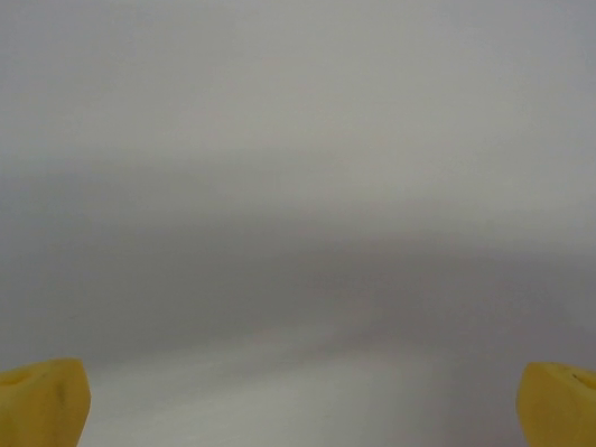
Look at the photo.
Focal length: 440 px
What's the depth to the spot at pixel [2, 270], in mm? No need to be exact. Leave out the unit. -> 187
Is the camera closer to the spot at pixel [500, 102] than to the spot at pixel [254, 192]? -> No
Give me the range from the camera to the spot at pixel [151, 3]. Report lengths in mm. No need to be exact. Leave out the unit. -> 277
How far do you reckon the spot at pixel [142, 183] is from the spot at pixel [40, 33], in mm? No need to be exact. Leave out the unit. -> 109
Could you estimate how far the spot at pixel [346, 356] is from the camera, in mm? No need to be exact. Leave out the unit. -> 221
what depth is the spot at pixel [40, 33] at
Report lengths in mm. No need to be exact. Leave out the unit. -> 241
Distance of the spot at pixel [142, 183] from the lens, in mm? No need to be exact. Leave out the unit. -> 225
